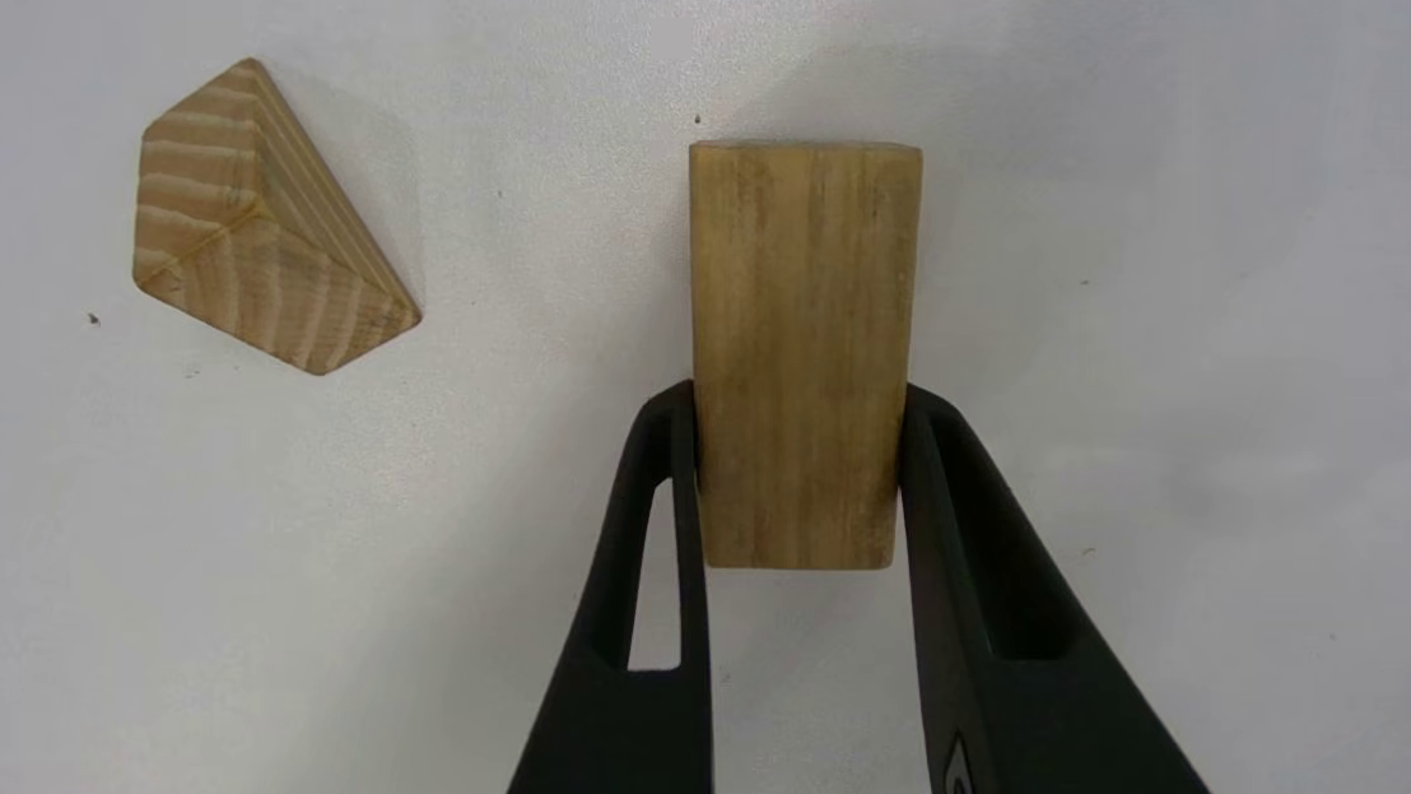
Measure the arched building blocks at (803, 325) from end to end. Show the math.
True size ≈ 6.0 cm
Edge pixels: (799, 569), (806, 143)
Size in pixels = √((806 - 799)² + (569 - 143)²) = 426 px
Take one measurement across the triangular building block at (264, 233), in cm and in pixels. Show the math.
True size ≈ 3.2 cm
Edge pixels: (161, 300), (339, 185)
Size in pixels = √((339 - 161)² + (300 - 185)²) = 212 px
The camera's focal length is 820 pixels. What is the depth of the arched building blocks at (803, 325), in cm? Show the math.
Depth = focal length · true size / size in pixels = 820 · 6.0 / 426 = 11.5 cm
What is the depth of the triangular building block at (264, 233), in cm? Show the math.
Depth = focal length · true size / size in pixels = 820 · 3.2 / 212 = 12.4 cm
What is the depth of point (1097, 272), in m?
0.133
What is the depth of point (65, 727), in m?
0.187
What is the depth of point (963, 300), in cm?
13.6
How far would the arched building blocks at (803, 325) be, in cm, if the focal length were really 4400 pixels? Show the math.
Depth = focal length · true size / size in pixels = 4400 · 6.0 / 426 = 62.0 cm
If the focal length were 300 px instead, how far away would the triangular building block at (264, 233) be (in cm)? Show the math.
Depth = focal length · true size / size in pixels = 300 · 3.2 / 212 = 4.5 cm
